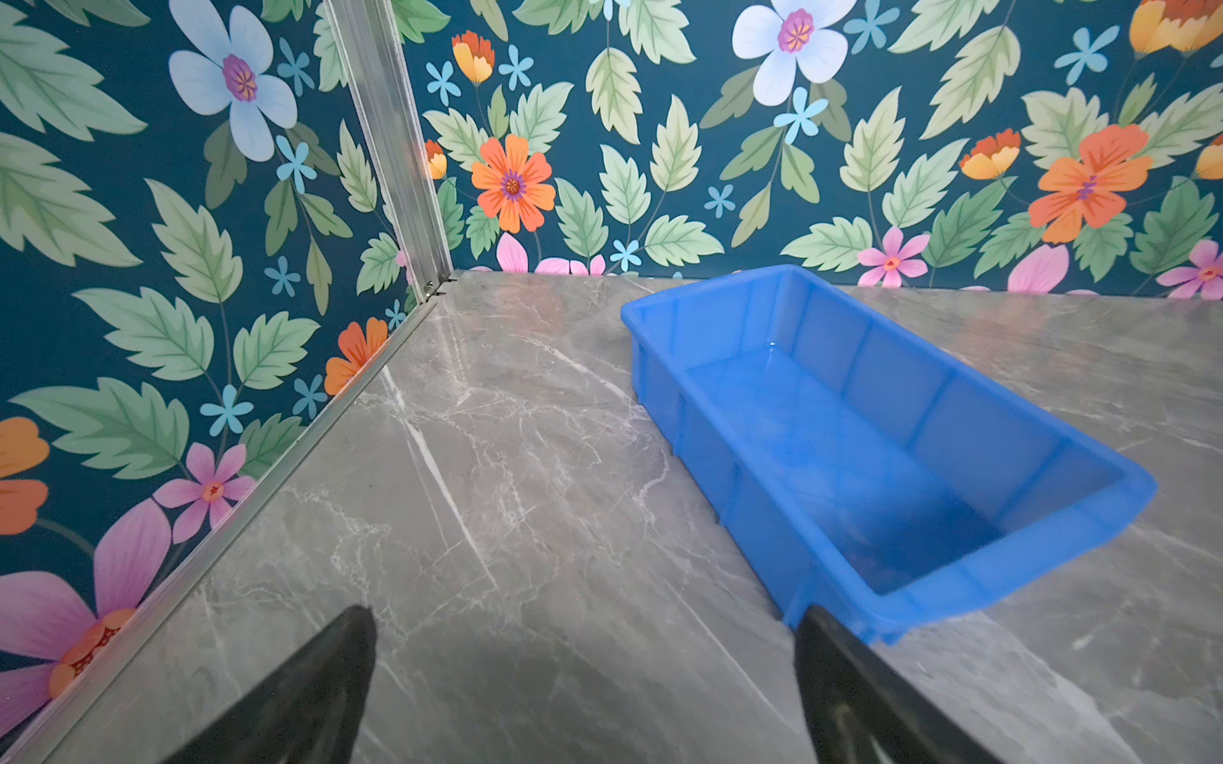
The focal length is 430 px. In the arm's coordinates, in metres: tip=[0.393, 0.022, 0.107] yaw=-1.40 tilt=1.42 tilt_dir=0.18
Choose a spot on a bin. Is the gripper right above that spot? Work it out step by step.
Bin: pixel (695, 396)
Going straight down, the gripper lands: below the picture
Gap right in the picture ~ 0.051 m
Gap up in the picture ~ 0.118 m
Picture right, in the arm's axes = (cos(yaw), sin(yaw)) = (cos(-1.40), sin(-1.40)) = (0.170, -0.985)
Picture up, in the arm's axes = (-sin(yaw), cos(yaw)) = (0.985, 0.170)
Move = gap right * picture right + gap up * picture up = 0.051 * (0.170, -0.985) + 0.118 * (0.985, 0.170) = (0.125, -0.030) m
Target = tip + move = (0.393, 0.022) + (0.125, -0.030) = (0.518, -0.008) m
Length of the move = sqrt(0.125**2 + (-0.030)**2) = 0.129 m
Lined up (within 0.02 m)? 0.129 >= 0.02, so no
